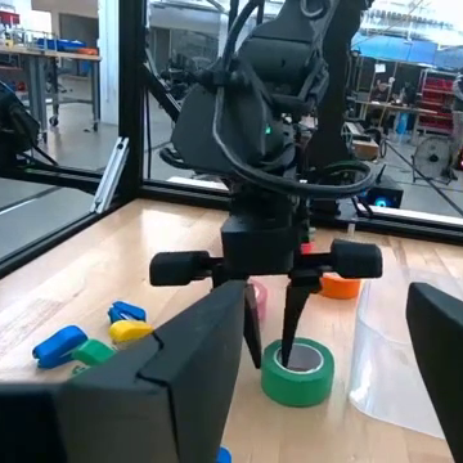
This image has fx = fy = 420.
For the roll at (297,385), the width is 5.9 centimetres.
